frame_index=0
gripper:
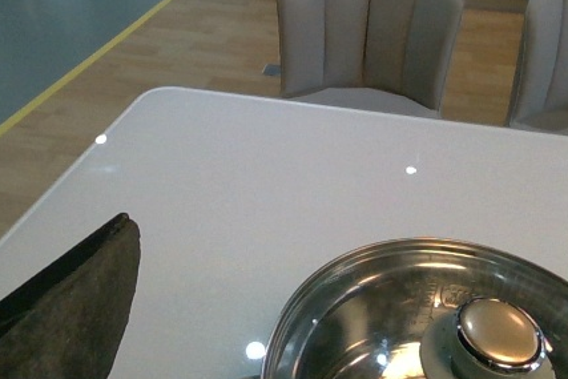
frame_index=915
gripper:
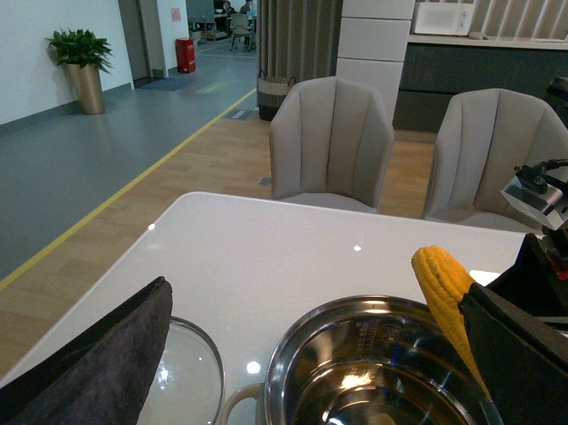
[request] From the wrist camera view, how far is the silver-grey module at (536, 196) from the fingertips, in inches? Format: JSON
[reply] {"answer_in": 8.7}
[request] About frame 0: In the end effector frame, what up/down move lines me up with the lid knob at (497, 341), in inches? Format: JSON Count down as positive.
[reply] {"down_in": 6.1}
